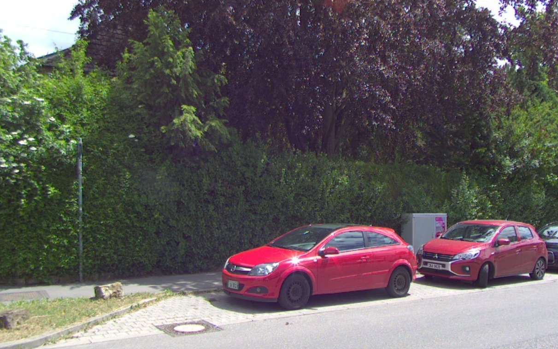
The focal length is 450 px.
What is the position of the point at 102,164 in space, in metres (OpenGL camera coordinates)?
(-4.05, 0.21, -10.16)

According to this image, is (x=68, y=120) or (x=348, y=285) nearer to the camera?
(x=348, y=285)

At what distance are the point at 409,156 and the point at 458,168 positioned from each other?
81.2 inches

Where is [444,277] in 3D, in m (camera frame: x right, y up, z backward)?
(4.09, -2.46, -11.47)

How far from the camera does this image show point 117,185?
404 inches

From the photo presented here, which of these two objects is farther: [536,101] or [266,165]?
[536,101]

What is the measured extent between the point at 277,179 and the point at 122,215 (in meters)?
4.59

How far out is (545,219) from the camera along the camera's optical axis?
20571 mm

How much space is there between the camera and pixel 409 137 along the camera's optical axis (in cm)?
2280

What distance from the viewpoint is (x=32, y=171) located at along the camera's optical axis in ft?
30.5

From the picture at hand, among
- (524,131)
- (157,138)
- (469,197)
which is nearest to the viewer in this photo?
(157,138)

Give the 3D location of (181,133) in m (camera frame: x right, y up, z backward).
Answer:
(-2.53, 1.03, -11.61)

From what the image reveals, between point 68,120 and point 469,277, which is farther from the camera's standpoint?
point 469,277

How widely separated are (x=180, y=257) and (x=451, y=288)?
20.5 feet

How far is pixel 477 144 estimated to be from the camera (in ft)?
61.9

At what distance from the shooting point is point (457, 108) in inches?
711

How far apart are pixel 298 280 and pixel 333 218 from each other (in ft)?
20.1

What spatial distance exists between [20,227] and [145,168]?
118 inches

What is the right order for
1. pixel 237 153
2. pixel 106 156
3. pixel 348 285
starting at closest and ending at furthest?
pixel 348 285 < pixel 106 156 < pixel 237 153

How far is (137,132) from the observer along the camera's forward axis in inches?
436

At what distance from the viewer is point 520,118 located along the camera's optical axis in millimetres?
23457

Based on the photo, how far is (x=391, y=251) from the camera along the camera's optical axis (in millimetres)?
9216

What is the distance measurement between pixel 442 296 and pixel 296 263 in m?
3.09
